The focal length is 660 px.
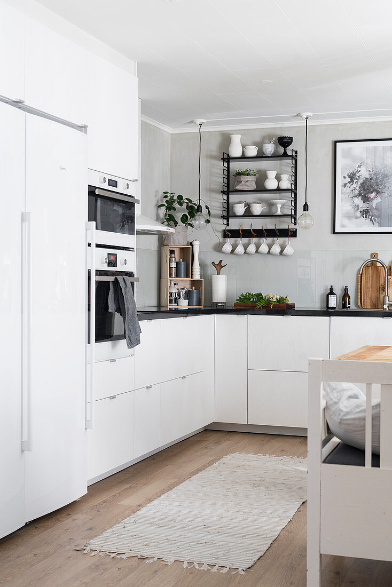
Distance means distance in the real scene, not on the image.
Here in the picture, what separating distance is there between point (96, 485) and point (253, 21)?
267 cm

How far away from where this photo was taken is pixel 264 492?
11.4ft

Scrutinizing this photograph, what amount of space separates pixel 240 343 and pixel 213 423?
0.70 m

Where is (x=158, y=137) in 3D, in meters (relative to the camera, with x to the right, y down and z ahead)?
(-0.33, -1.39, 5.82)

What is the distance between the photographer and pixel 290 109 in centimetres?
532

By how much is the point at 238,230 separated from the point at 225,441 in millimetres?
1952

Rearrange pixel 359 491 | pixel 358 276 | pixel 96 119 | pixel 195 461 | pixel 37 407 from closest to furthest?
pixel 359 491
pixel 37 407
pixel 96 119
pixel 195 461
pixel 358 276

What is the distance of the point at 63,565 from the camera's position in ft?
8.27

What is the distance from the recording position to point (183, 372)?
4.58m

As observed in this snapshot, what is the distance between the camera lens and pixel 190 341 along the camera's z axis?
468cm

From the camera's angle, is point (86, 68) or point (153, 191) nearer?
point (86, 68)

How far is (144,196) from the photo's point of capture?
18.2ft

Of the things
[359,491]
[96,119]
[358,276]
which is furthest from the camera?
[358,276]

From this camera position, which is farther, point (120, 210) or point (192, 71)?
point (192, 71)

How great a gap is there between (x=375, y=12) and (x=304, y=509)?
257 centimetres

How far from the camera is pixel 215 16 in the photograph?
351cm

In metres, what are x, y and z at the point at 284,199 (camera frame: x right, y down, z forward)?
(0.78, -0.83, 5.75)

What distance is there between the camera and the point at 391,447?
2088mm

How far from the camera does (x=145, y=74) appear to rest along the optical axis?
176 inches

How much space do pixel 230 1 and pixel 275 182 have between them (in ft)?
7.99

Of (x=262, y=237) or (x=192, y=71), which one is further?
(x=262, y=237)

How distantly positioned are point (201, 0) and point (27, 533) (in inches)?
105

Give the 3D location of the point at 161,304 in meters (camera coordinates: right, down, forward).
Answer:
(-0.30, 0.10, 5.71)
